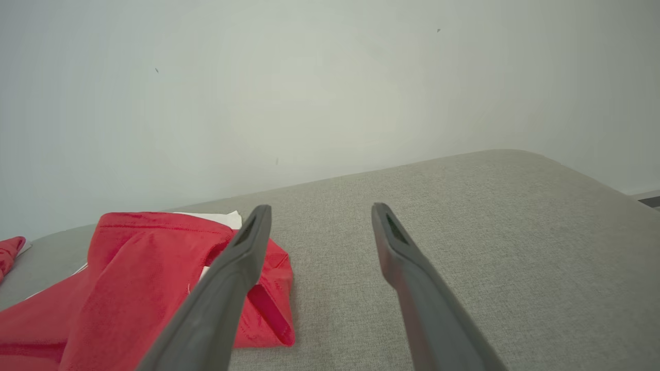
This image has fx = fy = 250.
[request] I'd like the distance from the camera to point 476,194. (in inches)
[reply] Seen from the camera, point 476,194 lies at a depth of 12.3 inches.
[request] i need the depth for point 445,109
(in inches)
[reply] Point 445,109 has a depth from the camera of 21.1 inches.
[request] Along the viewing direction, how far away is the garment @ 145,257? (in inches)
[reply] Judging by eye, the garment @ 145,257 is 8.9 inches from the camera.
